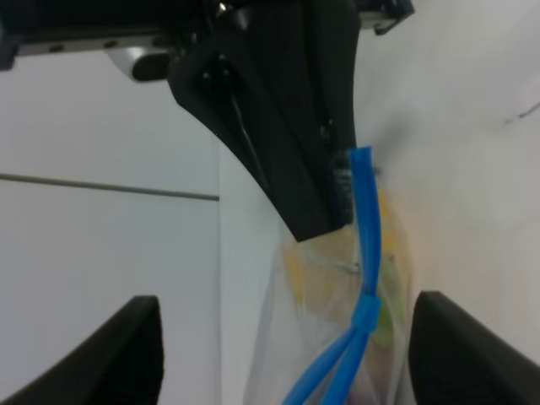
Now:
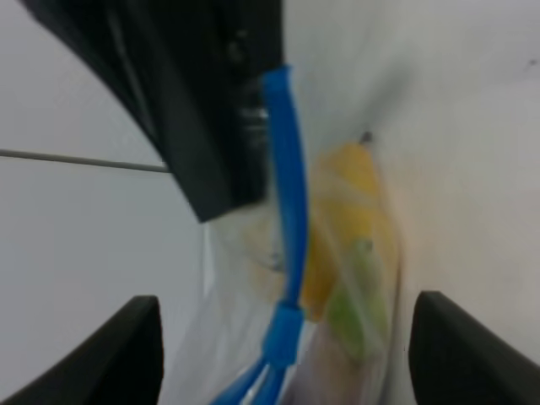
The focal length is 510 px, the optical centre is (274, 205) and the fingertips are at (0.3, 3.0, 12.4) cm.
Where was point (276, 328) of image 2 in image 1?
[362, 308]
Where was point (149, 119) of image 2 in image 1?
[261, 174]
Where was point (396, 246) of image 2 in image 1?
[410, 257]
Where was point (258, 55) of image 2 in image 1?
[342, 135]
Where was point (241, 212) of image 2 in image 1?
[330, 236]
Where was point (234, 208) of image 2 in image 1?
[326, 234]
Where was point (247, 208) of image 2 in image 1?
[335, 234]
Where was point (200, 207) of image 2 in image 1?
[297, 233]
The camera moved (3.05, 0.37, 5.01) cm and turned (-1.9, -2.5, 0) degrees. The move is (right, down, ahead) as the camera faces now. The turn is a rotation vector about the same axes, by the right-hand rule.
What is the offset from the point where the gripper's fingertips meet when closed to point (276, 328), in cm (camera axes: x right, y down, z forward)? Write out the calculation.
In image 1: (362, 308)
Lens distortion: small
With the camera's turn undone = (362, 308) rotated by (1.9, 2.5, 0) degrees = (384, 291)
Parallax in x = 384 - 276 = 108 px
Pixels from centre = 384 - 274 = 110 px
Depth = (focal length * move right - pixels from centre * move ahead) / parallax = (510 * 3.05 - 110 * 5.01) / 108 = (1555.5 - 551.1) / 108 = 1004.4 / 108 = 9.3 cm
Right of the camera = (x - centre x) * depth / focal length = (276 - 274) * 9.3 / 510 = 0.0 cm
Down from the camera = (y - centre y) * depth / focal length = (328 - 205) * 9.3 / 510 = 2.2 cm
Offset = (right, down, depth) - fingertips = (0.0, 2.2, 9.3) - (0.3, 3.0, 12.4) = (-0.3, -0.8, -3.1) cm
Between the fingers? no
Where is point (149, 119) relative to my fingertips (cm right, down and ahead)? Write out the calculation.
In image 1: (261, 174)
Lens distortion: small
With the camera's turn undone = (261, 174) rotated by (1.9, 2.5, 0) degrees = (283, 157)
Parallax in x = 283 - 149 = 134 px
Pixels from centre = 283 - 274 = 9 px
Depth = (focal length * move right - pixels from centre * move ahead) / parallax = (510 * 3.05 - 9 * 5.01) / 134 = (1555.5 - 45.09) / 134 = 1510.41 / 134 = 11.3 cm
Right of the camera = (x - centre x) * depth / focal length = (149 - 274) * 11.3 / 510 = -2.8 cm
Down from the camera = (y - centre y) * depth / focal length = (119 - 205) * 11.3 / 510 = -1.9 cm
Offset = (right, down, depth) - fingertips = (-2.8, -1.9, 11.3) - (0.3, 3.0, 12.4) = (-3.1, -4.9, -1.1) cm
Between the fingers? no
